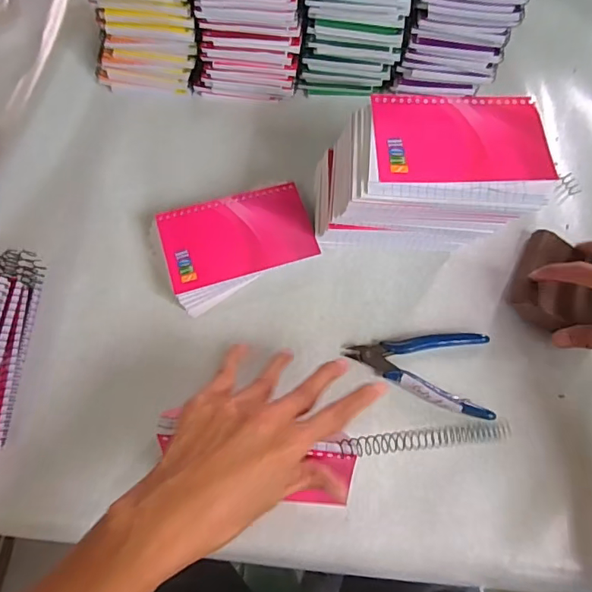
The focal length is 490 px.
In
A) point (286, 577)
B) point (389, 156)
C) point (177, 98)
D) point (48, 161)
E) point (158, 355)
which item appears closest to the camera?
point (389, 156)

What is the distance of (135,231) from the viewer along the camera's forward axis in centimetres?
45.7

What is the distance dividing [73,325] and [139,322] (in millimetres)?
55

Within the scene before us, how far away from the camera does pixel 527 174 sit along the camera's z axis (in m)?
0.354

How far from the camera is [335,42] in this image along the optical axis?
471mm

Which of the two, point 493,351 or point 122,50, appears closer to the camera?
point 493,351

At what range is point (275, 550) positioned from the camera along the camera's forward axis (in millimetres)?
356

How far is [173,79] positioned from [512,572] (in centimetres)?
53.1

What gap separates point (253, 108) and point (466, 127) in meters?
0.236

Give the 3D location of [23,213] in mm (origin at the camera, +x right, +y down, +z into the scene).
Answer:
(-246, -75, 445)

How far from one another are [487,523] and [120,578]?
263 mm

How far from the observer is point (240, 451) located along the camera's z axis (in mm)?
271

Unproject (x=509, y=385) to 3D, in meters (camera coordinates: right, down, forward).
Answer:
(0.178, 0.074, 0.410)

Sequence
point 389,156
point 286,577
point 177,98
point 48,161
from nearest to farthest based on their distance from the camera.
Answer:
point 389,156 < point 48,161 < point 177,98 < point 286,577

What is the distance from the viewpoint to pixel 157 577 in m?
0.251

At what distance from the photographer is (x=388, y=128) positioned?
14.35 inches

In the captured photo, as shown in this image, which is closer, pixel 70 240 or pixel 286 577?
pixel 70 240

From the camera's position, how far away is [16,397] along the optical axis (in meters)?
0.388

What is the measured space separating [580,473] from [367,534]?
0.577ft

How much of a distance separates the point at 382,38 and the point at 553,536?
1.461 ft

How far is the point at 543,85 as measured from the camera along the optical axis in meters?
0.534

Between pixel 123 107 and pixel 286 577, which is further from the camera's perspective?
pixel 286 577

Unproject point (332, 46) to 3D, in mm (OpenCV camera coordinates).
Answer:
(36, -242, 476)
